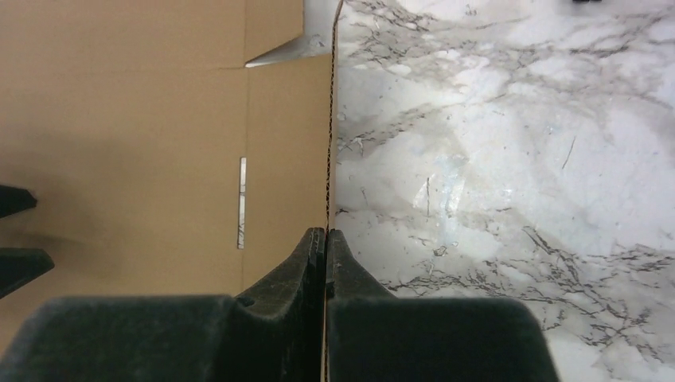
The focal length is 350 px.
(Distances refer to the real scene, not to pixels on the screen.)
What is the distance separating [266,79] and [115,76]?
0.376 feet

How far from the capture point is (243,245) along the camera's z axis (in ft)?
0.737

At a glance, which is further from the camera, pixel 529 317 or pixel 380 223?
pixel 380 223

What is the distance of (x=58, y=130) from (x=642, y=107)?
15.05 inches

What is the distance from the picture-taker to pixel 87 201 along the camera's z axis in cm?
24.4

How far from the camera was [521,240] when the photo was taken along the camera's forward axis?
20.0 cm

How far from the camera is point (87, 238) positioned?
241 millimetres

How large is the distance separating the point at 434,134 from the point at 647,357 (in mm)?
169

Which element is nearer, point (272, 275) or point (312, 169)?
point (272, 275)

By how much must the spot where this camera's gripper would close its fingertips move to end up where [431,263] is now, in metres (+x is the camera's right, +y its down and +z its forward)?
(0.060, 0.024, 0.057)

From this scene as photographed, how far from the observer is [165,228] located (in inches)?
9.19

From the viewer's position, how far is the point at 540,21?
0.669ft

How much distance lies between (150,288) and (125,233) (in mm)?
42

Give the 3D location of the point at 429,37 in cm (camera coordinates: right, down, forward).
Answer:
(5.6, -9.6, 21.3)

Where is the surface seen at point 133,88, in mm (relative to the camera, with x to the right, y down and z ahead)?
(-146, -74, 243)

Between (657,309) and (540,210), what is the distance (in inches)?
3.15

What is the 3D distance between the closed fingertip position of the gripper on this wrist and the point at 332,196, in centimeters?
6.9

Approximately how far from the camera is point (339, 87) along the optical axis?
220mm

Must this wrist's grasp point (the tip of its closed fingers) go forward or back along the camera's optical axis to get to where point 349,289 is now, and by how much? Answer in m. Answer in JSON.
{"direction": "back", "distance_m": 0.067}

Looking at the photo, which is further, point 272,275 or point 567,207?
point 567,207

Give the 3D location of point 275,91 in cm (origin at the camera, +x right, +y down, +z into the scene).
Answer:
(-4.2, -6.7, 22.7)

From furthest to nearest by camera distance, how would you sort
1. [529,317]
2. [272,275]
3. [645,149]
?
1. [645,149]
2. [272,275]
3. [529,317]

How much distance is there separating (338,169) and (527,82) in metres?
0.124

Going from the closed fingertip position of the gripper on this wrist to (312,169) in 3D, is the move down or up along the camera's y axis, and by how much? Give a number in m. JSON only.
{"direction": "up", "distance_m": 0.034}

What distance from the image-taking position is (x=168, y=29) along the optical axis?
9.49 inches

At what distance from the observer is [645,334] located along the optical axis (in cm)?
18.8

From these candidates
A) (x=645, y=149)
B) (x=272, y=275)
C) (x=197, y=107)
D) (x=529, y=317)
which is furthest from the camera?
(x=197, y=107)
